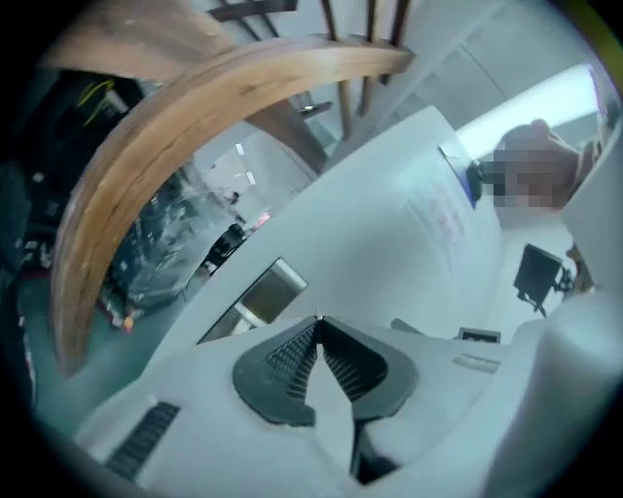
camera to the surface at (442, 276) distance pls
approximately 30.1 cm
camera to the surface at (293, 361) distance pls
approximately 7.6 cm
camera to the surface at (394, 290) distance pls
approximately 26.6 cm
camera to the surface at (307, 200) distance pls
approximately 23.2 cm
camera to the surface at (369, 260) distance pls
approximately 25.4 cm
